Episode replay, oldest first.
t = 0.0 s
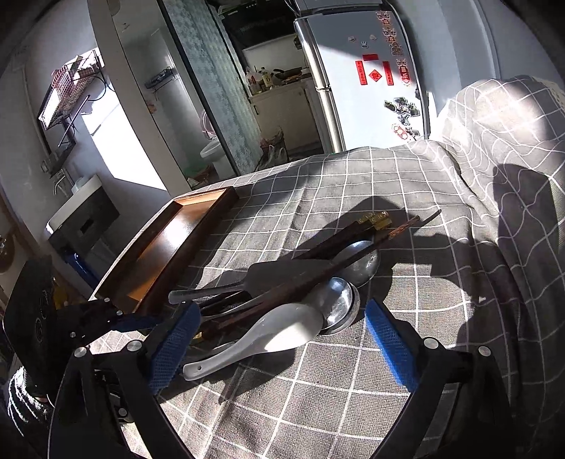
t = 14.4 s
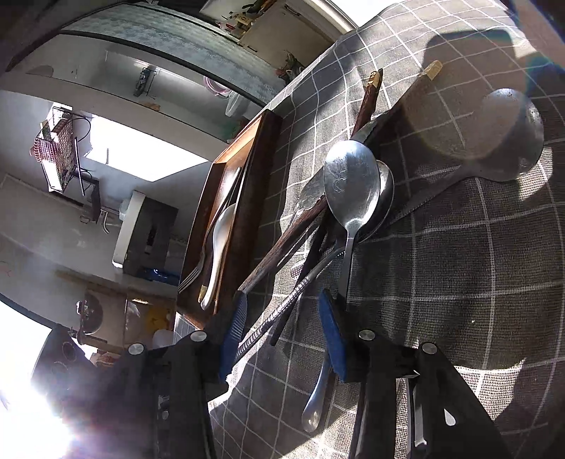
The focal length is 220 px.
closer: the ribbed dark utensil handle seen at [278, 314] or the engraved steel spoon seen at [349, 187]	the engraved steel spoon
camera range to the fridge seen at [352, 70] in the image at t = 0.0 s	575mm
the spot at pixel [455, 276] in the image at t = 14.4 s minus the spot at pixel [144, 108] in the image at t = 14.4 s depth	-510mm
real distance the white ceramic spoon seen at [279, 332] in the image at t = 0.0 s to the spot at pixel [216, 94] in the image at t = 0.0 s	1622mm
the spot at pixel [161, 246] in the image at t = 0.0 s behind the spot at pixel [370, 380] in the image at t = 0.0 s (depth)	224mm
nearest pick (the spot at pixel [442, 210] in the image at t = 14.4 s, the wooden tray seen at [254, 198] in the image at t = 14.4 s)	the spot at pixel [442, 210] in the image at t = 14.4 s
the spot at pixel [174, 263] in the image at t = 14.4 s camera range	1040mm
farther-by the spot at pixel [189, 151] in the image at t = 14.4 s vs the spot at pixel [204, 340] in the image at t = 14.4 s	596mm
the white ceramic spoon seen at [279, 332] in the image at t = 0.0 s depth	147mm
